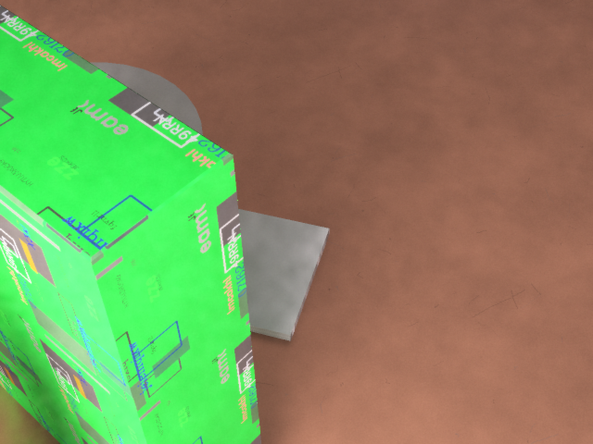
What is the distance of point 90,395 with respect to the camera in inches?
13.71

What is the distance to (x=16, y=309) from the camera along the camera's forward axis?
0.349 m

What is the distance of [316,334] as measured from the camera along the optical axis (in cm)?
51.1

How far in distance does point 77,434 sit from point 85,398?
0.069 meters

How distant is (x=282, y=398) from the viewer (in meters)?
0.483

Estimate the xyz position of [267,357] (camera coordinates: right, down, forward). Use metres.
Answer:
(-0.017, 0.078, 0.501)

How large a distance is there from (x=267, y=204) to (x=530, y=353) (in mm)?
193

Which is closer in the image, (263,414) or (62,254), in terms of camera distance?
(62,254)

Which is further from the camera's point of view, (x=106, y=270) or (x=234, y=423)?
(x=234, y=423)

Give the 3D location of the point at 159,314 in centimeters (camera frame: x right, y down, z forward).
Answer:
(-4.5, 3.1, 29.0)

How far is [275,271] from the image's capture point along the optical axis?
534mm

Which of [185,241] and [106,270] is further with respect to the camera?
[185,241]

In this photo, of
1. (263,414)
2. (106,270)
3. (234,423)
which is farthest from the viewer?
(263,414)

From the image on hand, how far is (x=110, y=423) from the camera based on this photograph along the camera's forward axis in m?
0.352

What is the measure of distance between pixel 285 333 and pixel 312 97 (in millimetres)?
214

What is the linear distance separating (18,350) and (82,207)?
0.162 m

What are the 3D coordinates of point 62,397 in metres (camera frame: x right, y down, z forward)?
(-0.104, 0.078, 0.389)

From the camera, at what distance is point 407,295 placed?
0.528 meters

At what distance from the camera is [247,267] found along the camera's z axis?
53.6 cm

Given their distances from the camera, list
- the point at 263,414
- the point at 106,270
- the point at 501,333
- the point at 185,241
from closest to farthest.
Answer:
1. the point at 106,270
2. the point at 185,241
3. the point at 263,414
4. the point at 501,333

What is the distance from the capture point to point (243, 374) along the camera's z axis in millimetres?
364

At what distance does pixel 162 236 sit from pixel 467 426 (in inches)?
10.40

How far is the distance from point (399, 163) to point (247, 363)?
10.83 inches
